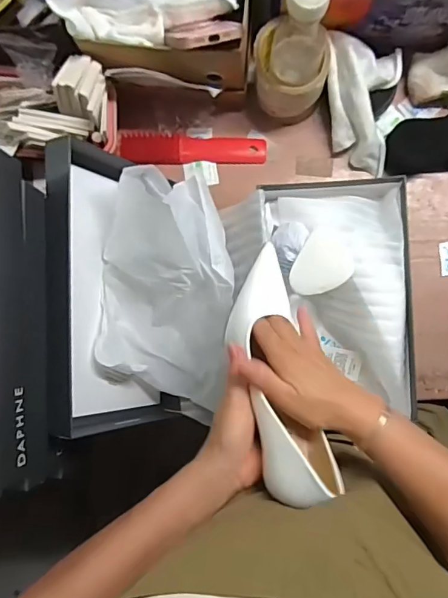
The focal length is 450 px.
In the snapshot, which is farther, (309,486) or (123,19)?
(123,19)

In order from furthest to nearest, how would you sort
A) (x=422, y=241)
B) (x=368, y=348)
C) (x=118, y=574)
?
(x=422, y=241), (x=368, y=348), (x=118, y=574)

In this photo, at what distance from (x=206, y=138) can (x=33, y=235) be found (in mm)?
284

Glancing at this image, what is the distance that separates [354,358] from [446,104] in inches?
14.06

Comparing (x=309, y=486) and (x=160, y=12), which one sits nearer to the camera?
(x=309, y=486)

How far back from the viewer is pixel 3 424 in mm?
400

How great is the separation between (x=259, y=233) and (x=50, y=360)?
10.72 inches

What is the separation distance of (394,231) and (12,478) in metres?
0.483

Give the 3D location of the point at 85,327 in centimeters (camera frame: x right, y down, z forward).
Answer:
(-15.6, 3.7, 53.9)

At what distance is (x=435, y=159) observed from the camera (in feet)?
2.025

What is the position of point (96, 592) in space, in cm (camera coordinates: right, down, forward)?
(-9.8, 22.5, 32.5)

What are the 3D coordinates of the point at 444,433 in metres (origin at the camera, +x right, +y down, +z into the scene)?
(0.308, 0.189, 0.579)

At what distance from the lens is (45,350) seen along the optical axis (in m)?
0.488

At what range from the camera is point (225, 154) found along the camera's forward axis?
2.115ft

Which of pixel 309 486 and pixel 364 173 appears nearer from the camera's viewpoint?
pixel 309 486

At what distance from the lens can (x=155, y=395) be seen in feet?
1.999

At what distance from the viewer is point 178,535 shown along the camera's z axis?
0.348 m

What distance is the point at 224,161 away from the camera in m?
0.646

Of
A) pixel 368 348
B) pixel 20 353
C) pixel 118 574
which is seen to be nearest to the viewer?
pixel 118 574

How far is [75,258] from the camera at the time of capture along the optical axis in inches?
21.12

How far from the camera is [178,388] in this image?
598mm

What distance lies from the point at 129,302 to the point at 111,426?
0.150 metres

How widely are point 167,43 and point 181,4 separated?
0.041 metres
